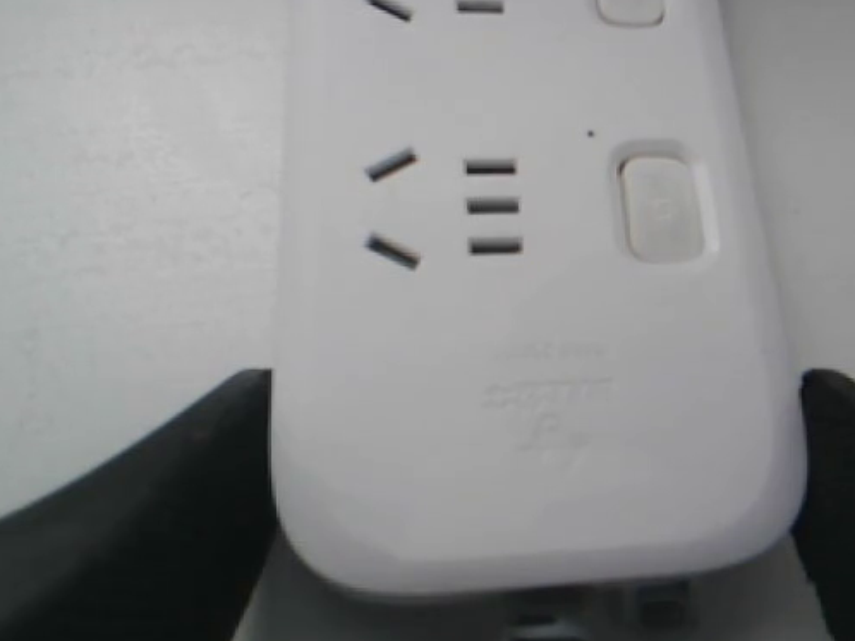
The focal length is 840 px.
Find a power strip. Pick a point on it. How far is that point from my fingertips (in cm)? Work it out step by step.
Where the fingertips would meet: at (546, 465), depth: about 12.0 cm
Power strip: at (534, 385), depth: about 11.5 cm
Forward = object depth - fingertip depth = 11.5 - 12.0 = -0.5 cm
Right of the fingertips: about -0.2 cm
Down from the fingertips: about -1.2 cm
Straight-line distance = sqrt(forward^2 + right^2 + down^2) = sqrt((-0.5)^2 + (-0.2)^2 + (-1.2)^2) = 1.3 cm
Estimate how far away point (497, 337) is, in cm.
11.7
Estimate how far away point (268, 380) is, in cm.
11.8
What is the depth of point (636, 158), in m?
0.13
